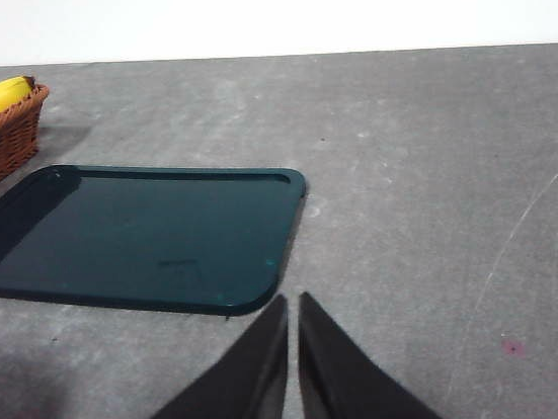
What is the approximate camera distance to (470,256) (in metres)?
0.299

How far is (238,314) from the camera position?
0.915ft

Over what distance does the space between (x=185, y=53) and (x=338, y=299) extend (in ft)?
1.892

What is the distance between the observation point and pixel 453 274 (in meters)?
0.287

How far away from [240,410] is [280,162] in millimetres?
367

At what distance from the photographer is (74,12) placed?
0.729m

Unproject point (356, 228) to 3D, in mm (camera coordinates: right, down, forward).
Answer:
(58, 14, 337)

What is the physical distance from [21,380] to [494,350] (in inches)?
10.08

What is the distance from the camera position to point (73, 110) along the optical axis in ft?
1.971

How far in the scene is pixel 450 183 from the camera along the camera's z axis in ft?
1.215

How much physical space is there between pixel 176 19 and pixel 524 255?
61.1 centimetres

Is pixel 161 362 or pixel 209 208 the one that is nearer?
pixel 161 362

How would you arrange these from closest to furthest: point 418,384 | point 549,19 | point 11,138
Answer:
point 418,384
point 11,138
point 549,19

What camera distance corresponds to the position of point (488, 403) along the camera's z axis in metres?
0.216

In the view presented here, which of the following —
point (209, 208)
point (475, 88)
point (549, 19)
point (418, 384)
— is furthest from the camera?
point (549, 19)

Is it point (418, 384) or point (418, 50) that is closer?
point (418, 384)

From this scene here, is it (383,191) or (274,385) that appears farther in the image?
(383,191)

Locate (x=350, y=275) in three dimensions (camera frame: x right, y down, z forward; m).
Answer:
(0.047, 0.043, 0.296)

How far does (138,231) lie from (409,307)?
0.209 m

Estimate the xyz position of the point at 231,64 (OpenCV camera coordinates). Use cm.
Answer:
(-7.3, -22.4, 70.2)

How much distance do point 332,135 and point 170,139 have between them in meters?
0.176

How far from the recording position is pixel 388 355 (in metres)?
0.244

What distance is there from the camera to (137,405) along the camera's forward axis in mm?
237
